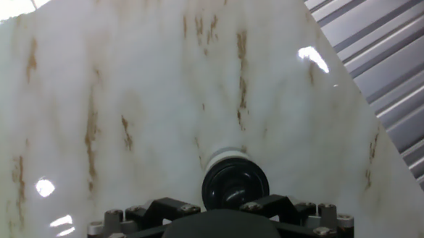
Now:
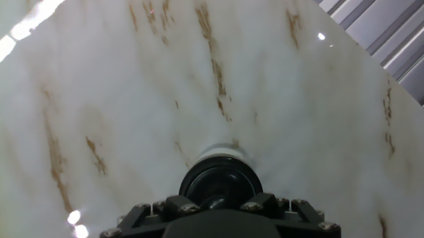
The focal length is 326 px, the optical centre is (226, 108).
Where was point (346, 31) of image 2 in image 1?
[354, 80]
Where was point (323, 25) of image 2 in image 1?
[336, 72]
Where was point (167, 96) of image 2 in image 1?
[197, 98]
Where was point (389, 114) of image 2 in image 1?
[373, 155]
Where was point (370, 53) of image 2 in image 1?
[368, 102]
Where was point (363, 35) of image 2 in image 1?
[366, 86]
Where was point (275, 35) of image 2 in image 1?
[296, 69]
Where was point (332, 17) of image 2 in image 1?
[345, 66]
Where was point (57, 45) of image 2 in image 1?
[116, 35]
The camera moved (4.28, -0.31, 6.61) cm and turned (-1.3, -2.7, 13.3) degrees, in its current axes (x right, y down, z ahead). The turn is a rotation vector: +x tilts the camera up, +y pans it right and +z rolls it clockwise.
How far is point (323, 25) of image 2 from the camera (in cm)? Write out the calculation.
Match in image 1: (336, 72)
Lens distortion: small
Without the rotation = (336, 72) rotated by (1.3, 2.7, -13.3) degrees = (341, 37)
Parallax in x = 341 - 323 = 18 px
Pixels from centre = 341 - 226 = 115 px
Depth = (focal length × move right - pixels from centre × move ahead) / parallax = (326 × 4.28 - 115 × 6.61) / 18 = (1395.28 - 760.15) / 18 = 635.13 / 18 = 35.3 cm
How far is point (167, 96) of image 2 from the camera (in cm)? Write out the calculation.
Match in image 1: (197, 98)
Lens distortion: small
Without the rotation = (197, 98) rotated by (1.3, 2.7, -13.3) degrees = (210, 96)
Parallax in x = 210 - 167 = 43 px
Pixels from centre = 210 - 226 = -16 px
Depth = (focal length × move right - pixels from centre × move ahead) / parallax = (326 × 4.28 - (-16) × 6.61) / 43 = (1395.28 - (-105.76)) / 43 = 1501.04 / 43 = 34.9 cm
